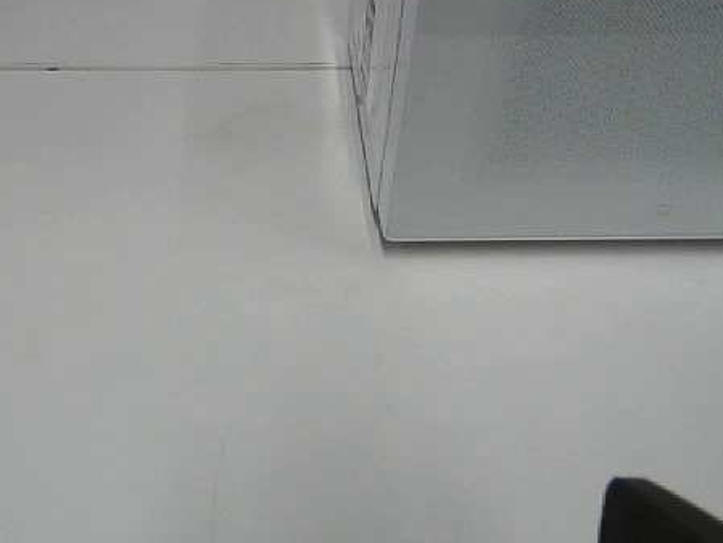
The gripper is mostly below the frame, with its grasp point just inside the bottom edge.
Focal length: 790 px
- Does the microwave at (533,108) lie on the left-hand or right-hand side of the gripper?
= right
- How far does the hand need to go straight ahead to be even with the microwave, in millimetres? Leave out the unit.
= 370
